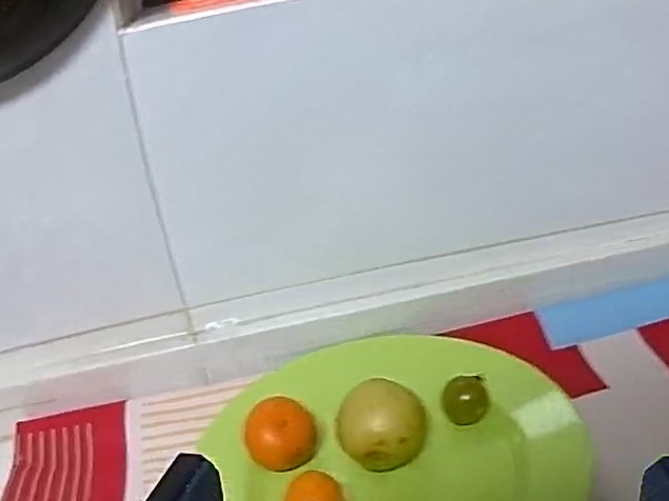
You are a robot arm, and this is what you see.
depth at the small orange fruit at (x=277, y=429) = 339 mm
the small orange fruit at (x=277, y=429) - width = 42 mm
